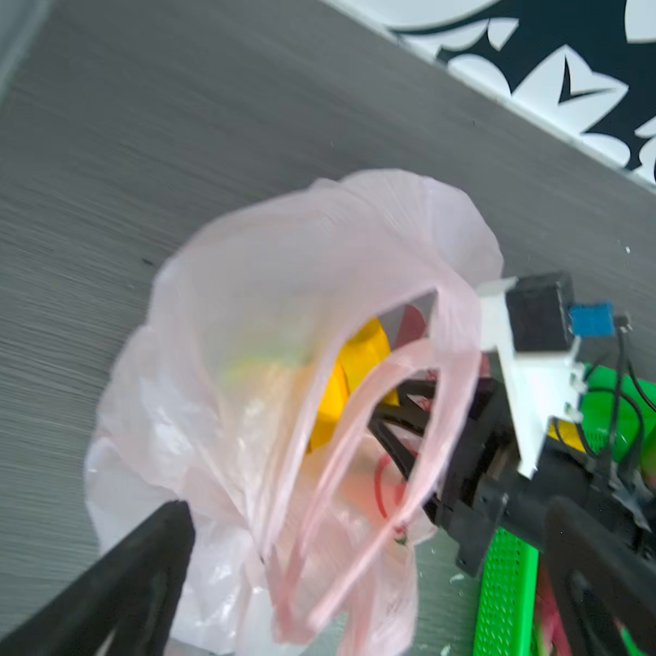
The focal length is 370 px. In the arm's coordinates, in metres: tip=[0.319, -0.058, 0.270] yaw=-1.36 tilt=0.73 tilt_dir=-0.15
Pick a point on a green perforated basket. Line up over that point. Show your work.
Green perforated basket: at (507, 589)
Where the gripper would land: (270, 433)
Offset right in the image ~ 0.200 m
Offset up in the image ~ -0.122 m
Image right, in the arm's axes = (cos(yaw), sin(yaw)) = (cos(-1.36), sin(-1.36)) = (0.209, -0.978)
Image up, in the arm's axes = (-sin(yaw), cos(yaw)) = (0.978, 0.209)
Move = offset right * image right + offset up * image up = 0.200 * (0.209, -0.978) + (-0.122) * (0.978, 0.209) = (-0.078, -0.221) m
New position = tip + move = (0.319, -0.058) + (-0.078, -0.221) = (0.241, -0.279) m
Distance to move = sqrt((-0.078)**2 + (-0.221)**2) = 0.234 m
Already lined up (within 0.02 m)? 0.234 >= 0.02, so no
